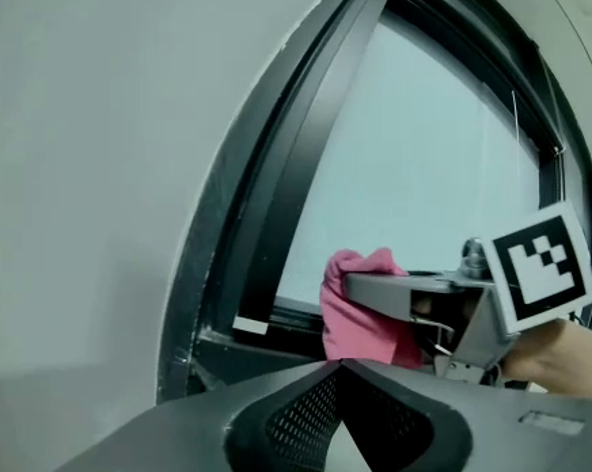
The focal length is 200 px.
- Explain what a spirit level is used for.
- A spirit level is used to check whether a surface is perfectly horizontal or vertical.
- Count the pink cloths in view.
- There is one pink cloth.
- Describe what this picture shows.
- A gripper with a black-and-white square marker is beside a bunched pink cloth in front of a pale window with a dark frame, next to a light-coloured wall.
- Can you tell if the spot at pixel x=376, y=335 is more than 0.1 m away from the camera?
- Yes
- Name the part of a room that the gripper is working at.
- A dark-framed window
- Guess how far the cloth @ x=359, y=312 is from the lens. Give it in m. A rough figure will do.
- Close to 0.18 m.
